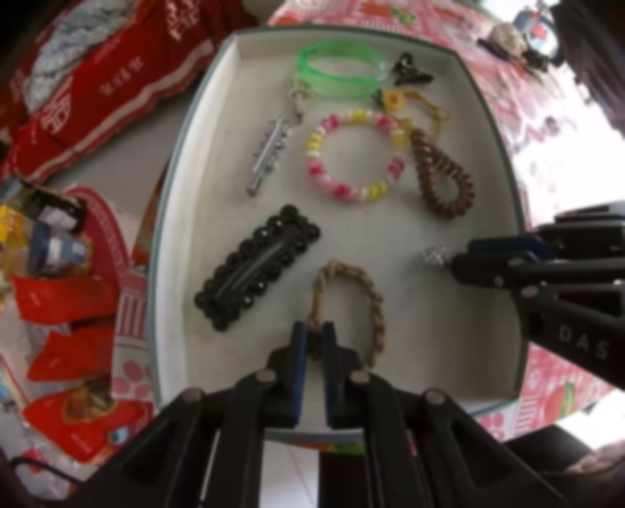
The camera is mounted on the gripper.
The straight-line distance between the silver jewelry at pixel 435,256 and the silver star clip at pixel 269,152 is 0.118 metres.
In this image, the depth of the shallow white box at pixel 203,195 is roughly 0.139 metres.
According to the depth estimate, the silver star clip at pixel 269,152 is 0.134 metres from the camera.
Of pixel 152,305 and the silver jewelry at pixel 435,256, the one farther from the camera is the silver jewelry at pixel 435,256.
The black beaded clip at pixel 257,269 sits 0.126 metres from the camera.
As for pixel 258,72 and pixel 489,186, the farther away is pixel 258,72.
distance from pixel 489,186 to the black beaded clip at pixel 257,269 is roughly 0.165 metres
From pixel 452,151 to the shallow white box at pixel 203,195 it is 0.178 metres.
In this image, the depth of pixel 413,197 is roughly 0.136 metres.
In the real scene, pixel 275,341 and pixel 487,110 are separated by 0.221 metres, point to point.
